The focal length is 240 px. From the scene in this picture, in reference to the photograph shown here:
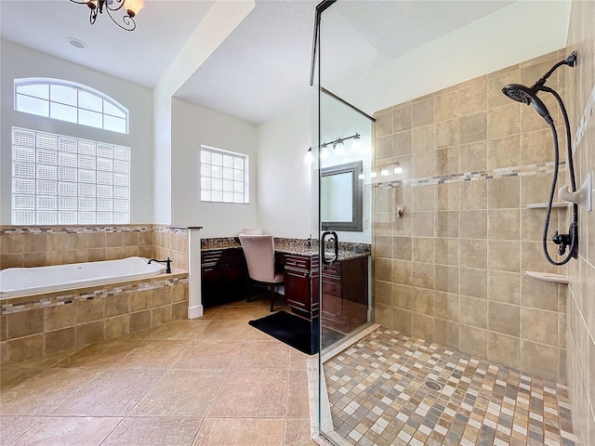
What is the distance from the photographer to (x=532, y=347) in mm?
1713

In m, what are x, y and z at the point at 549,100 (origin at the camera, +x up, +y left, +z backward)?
(0.82, -1.68, -1.62)

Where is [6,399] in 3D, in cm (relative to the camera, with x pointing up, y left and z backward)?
(-110, 182, -152)

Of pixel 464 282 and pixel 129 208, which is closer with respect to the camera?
pixel 464 282

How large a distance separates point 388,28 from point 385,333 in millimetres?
2770

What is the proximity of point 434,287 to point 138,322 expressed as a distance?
2.92m

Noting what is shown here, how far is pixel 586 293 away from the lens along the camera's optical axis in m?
0.86

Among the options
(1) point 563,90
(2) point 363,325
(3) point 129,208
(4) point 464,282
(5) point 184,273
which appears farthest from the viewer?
(3) point 129,208

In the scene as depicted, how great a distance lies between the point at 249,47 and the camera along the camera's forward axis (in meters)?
2.33

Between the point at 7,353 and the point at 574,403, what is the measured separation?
3.73 m

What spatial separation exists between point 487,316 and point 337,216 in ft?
4.84

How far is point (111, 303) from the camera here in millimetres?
2357

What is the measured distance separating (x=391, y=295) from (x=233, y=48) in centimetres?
287

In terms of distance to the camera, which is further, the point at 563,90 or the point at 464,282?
the point at 464,282

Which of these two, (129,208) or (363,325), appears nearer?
(363,325)

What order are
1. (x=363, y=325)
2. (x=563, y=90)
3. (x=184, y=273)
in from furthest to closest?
(x=184, y=273) > (x=363, y=325) > (x=563, y=90)

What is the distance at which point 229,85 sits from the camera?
2961 mm

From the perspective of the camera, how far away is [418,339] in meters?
2.21

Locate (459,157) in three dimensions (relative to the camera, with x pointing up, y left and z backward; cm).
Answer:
(55, -135, -202)

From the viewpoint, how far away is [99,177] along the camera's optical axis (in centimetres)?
332

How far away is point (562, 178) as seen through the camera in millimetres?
1588

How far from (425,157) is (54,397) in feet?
10.7

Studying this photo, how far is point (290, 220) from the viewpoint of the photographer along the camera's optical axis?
11.9ft
